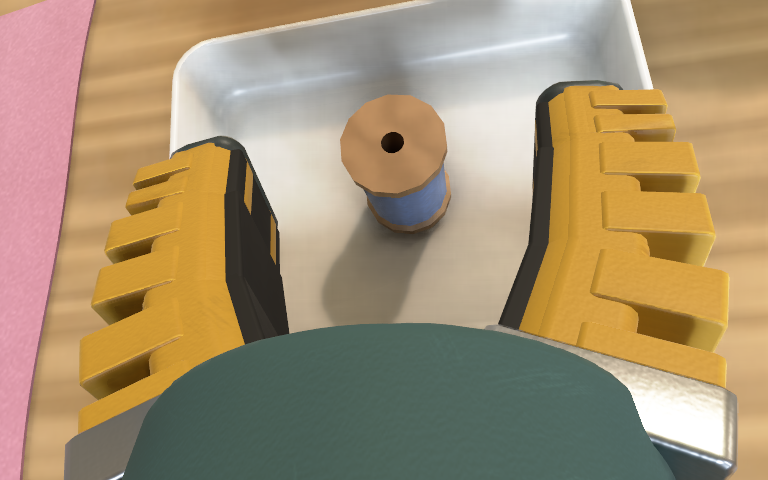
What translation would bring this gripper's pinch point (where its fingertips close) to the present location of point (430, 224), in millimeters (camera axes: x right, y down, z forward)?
(15, 7, 59)

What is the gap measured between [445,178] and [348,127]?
4.8 centimetres

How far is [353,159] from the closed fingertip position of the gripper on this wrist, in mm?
31

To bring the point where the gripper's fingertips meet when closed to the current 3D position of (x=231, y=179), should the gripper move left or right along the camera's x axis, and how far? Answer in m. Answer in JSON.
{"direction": "left", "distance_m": 0.035}

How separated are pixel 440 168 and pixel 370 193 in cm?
2.4

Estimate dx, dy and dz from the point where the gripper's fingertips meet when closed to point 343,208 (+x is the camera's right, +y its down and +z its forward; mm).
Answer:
(-18, 1, 72)

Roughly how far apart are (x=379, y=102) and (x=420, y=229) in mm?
51

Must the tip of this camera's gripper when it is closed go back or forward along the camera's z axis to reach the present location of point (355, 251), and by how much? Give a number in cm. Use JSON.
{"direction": "forward", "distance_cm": 6.7}

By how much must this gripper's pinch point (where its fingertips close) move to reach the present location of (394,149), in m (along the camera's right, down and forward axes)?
(0.001, -0.016, 0.038)

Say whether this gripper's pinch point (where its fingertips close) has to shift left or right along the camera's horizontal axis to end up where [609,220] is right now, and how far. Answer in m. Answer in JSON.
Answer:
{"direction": "right", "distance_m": 0.032}

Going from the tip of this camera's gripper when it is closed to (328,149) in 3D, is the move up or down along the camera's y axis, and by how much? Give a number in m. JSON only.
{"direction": "up", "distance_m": 0.024}

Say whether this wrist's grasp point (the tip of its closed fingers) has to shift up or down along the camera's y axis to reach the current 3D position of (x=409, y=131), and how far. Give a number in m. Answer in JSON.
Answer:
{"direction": "up", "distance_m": 0.019}

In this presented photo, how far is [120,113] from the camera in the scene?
0.22m

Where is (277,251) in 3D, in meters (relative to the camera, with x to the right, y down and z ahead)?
(-0.028, 0.003, 0.126)

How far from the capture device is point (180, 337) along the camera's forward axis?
7.4 cm

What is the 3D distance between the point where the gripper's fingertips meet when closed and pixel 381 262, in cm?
6.7

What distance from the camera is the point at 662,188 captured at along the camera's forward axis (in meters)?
0.08

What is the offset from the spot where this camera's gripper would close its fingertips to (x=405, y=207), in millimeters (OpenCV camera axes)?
(5, 2, 39)

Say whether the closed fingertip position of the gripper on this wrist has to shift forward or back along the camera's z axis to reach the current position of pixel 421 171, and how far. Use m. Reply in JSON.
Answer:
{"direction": "forward", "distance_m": 0.022}

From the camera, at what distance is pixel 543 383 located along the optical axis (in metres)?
0.04
